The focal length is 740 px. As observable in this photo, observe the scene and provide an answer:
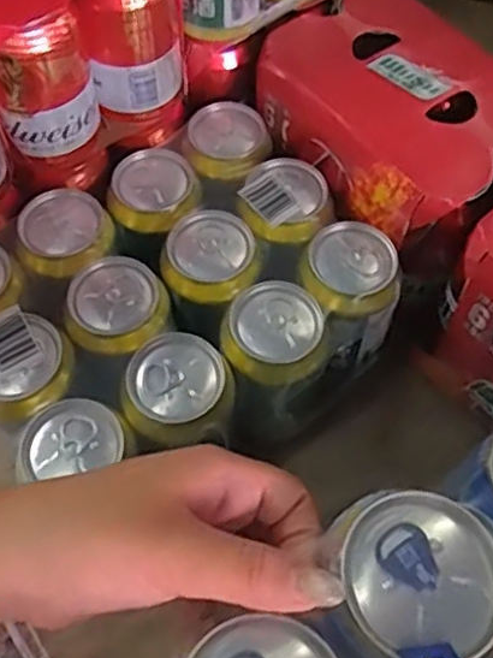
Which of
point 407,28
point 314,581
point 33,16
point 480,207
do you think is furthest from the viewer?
point 407,28

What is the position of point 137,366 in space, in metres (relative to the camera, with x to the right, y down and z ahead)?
(-0.061, 0.020, 0.419)

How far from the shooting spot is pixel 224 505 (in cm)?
26.7

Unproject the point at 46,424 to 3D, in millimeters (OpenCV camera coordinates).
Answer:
(-107, 50, 402)

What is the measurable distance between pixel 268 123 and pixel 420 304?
0.538 feet

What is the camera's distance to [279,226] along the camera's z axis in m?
0.47

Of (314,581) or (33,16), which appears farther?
(33,16)

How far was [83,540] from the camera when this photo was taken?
0.24 meters

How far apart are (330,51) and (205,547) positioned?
1.167ft

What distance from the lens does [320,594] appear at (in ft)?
0.79

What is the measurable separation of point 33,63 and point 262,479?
270 millimetres

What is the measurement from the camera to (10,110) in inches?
16.86

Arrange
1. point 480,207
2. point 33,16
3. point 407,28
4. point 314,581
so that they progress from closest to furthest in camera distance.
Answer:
point 314,581
point 33,16
point 480,207
point 407,28

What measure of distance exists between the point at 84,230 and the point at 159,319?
0.09 m

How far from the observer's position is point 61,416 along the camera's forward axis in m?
0.40

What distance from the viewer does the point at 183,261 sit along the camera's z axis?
0.46 meters

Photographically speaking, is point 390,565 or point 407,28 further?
point 407,28

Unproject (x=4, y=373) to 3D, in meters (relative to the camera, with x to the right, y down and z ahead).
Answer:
(-0.135, 0.024, 0.417)

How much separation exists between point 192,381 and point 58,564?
194mm

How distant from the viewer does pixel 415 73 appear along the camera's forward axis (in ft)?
1.54

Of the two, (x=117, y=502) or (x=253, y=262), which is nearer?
(x=117, y=502)

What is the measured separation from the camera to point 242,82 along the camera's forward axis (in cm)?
51.8

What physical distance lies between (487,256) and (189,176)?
19.6 cm
